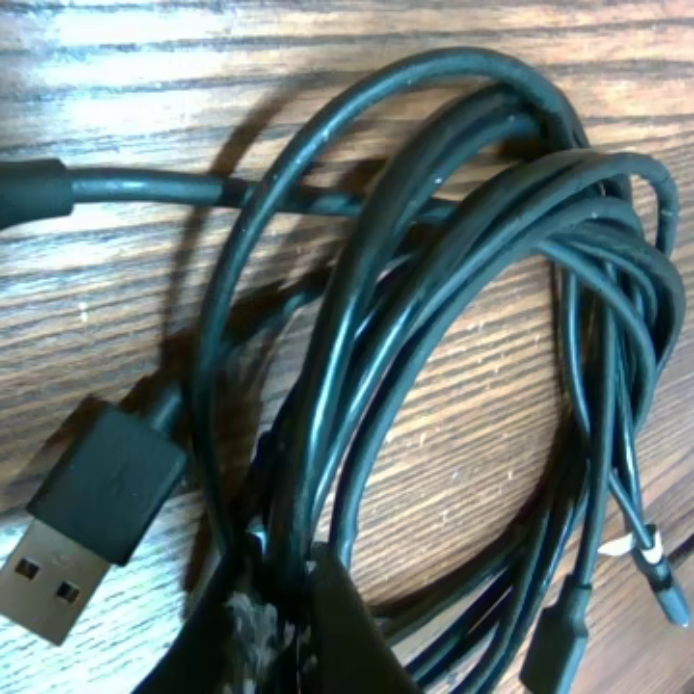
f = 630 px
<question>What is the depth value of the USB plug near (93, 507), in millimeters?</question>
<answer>86 millimeters</answer>
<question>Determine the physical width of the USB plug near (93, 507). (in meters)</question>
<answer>0.015 meters</answer>
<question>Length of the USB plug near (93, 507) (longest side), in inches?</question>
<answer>1.5 inches</answer>
